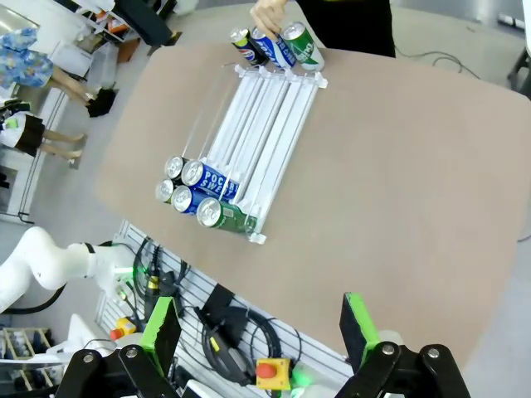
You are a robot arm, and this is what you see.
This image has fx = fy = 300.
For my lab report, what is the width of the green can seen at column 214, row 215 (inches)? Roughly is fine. approx. 2 in
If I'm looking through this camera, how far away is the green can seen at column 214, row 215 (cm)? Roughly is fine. approx. 51 cm
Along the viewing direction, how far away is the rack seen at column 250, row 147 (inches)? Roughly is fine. approx. 26 in
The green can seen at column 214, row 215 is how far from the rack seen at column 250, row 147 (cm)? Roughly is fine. approx. 22 cm
